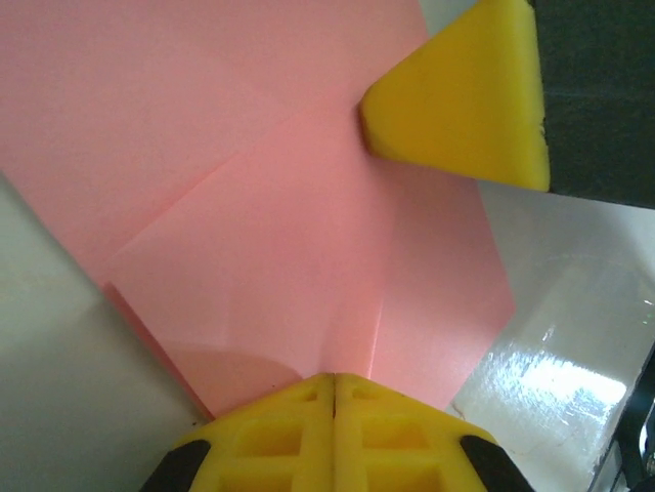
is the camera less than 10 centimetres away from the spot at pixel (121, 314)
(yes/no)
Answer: yes
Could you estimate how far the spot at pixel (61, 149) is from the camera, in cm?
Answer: 6.2 centimetres
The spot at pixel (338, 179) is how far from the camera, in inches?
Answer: 3.7 inches
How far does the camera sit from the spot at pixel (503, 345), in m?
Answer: 0.145 metres
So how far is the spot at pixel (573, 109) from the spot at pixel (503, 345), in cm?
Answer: 10.1 centimetres
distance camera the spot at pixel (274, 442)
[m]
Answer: 0.073 metres
